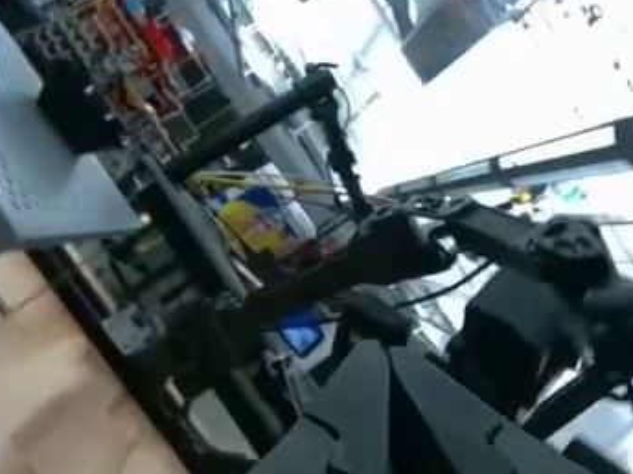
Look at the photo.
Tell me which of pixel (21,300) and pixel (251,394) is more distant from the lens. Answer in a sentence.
Pixel (251,394) sits farther back.
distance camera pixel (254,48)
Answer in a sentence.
It's about 303.5 centimetres away.
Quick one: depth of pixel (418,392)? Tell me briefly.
8.3 centimetres from the camera.
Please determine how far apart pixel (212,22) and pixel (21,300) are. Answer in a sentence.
I'd say 280.2 centimetres.
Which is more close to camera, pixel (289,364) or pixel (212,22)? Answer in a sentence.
Pixel (289,364) is closest.
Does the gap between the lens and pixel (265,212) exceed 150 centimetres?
No
